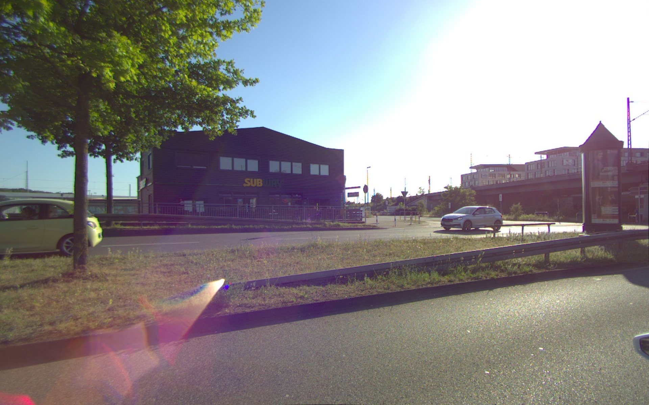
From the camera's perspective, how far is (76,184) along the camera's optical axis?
18.9 feet

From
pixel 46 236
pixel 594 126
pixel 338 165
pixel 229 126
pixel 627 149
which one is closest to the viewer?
pixel 229 126

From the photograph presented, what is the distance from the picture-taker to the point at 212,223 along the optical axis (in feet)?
53.5

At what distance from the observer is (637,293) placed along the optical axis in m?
5.63

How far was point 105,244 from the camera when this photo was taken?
8.97 meters

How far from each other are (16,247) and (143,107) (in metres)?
4.80

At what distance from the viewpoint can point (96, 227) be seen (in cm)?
881

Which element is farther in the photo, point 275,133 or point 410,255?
point 275,133

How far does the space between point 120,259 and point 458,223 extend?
17.8 meters

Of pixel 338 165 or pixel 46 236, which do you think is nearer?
pixel 46 236

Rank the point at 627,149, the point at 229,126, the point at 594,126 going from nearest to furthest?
the point at 229,126 < the point at 594,126 < the point at 627,149

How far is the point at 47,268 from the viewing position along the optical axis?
20.2 ft

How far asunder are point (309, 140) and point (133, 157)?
19181mm

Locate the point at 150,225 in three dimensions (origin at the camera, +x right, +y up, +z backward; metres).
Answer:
(-7.88, -0.88, -14.83)

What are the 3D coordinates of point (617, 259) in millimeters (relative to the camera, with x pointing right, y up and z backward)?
(7394, -1335, -8477)

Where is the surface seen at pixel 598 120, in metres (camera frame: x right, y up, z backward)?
(13.47, 4.01, -16.54)

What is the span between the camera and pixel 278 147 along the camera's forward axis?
3073cm

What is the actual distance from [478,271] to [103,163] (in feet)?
49.8

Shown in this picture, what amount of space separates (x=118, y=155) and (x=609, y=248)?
18591 millimetres

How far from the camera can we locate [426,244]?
1070 cm

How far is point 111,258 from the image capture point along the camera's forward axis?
7248 millimetres

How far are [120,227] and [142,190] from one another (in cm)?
2205

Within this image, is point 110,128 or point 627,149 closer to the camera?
point 110,128
